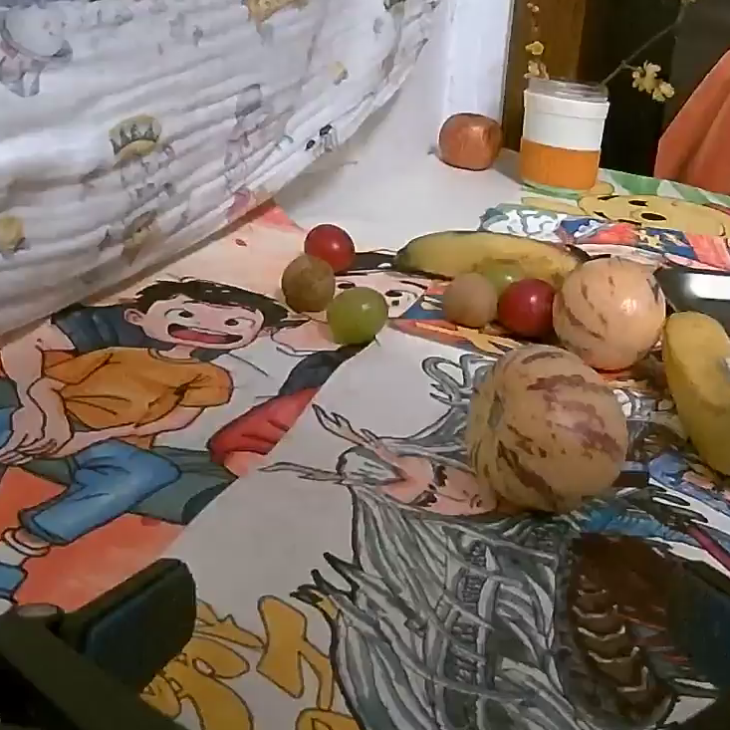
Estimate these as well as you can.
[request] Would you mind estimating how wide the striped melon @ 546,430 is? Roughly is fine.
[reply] 5 cm.
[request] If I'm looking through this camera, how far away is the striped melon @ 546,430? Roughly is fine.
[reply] 21 cm.
